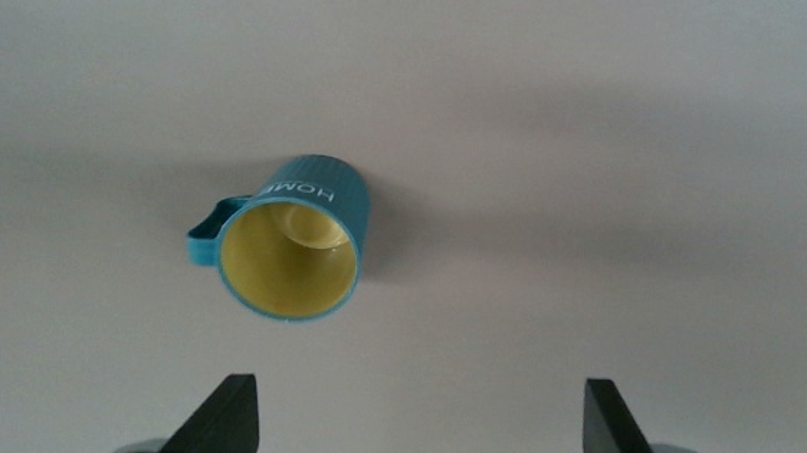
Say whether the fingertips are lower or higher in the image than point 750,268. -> lower
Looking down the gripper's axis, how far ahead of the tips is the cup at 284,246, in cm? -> 24.4 cm
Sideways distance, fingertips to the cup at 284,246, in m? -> left 0.117 m
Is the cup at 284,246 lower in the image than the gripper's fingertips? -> no
